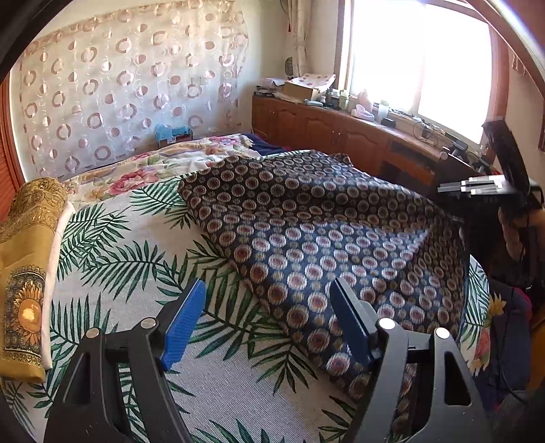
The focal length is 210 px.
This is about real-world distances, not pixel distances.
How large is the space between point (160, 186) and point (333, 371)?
0.32m

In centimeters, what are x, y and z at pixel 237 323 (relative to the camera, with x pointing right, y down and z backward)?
(-2.3, 7.2, -14.9)

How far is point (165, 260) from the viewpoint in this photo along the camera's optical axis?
0.618ft

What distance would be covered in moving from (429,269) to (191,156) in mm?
1109

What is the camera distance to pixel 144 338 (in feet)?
0.20

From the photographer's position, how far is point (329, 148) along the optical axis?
1390 mm

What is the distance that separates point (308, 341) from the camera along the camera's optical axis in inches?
5.01

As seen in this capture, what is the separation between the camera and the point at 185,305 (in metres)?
0.09

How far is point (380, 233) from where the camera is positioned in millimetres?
218

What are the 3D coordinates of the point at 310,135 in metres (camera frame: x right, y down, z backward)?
(0.327, -0.721, -1.487)

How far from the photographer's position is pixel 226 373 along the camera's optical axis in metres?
0.12

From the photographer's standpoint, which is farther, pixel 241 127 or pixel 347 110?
pixel 241 127

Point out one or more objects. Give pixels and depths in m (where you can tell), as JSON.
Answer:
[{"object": "floral blanket", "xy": [164, 163], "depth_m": 0.946}, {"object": "folded gold sunflower cloth", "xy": [24, 273]}, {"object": "palm-leaf bed cover", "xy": [129, 245], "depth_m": 0.197}, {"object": "wooden cabinet", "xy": [341, 136], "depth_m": 1.272}]

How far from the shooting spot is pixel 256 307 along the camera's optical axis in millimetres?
160

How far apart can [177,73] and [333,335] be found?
1.97 m

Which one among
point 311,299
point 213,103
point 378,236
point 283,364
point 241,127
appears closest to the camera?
point 283,364

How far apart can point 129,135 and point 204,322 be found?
1858 millimetres

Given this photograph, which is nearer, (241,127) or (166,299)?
(166,299)
